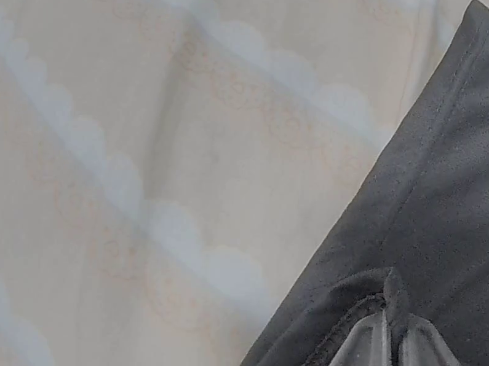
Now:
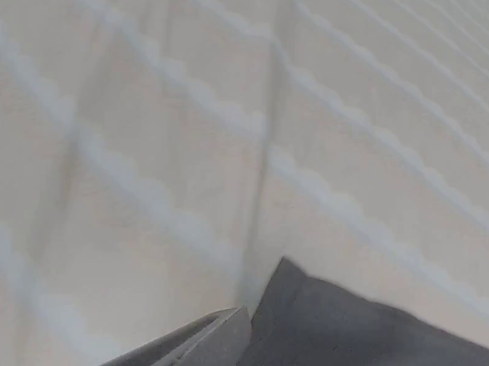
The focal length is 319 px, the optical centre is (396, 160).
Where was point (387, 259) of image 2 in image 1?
out of view
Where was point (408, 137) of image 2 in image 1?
out of view
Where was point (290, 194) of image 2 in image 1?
out of view
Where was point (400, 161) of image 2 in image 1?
out of view
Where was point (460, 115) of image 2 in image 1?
out of view
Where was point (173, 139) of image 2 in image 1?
out of view
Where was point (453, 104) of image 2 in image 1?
out of view
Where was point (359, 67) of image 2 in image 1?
out of view
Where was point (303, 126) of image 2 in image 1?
out of view
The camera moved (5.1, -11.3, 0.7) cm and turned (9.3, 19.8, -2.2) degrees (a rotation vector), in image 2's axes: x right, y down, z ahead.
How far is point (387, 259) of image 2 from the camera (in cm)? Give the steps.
Same point in image 1: out of view, so can't triangulate
Depth ≈ 21.5 cm
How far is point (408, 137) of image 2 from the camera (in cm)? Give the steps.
Same point in image 1: out of view, so can't triangulate
Depth ≈ 28.5 cm
